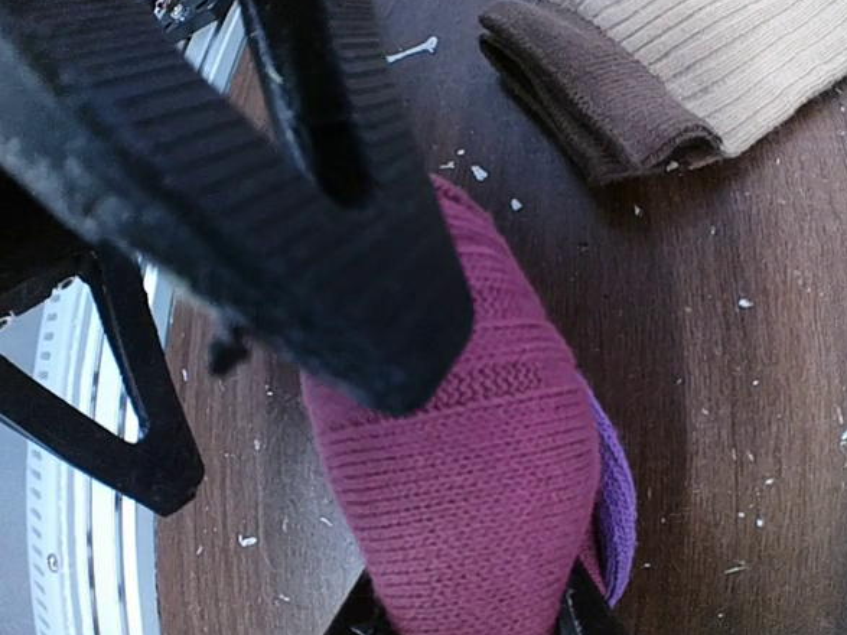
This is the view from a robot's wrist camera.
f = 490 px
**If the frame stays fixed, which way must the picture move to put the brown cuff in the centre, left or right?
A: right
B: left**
B

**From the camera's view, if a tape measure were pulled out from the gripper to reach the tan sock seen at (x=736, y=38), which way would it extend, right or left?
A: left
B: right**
B

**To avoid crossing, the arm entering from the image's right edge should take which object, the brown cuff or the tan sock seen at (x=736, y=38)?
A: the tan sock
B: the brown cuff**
A

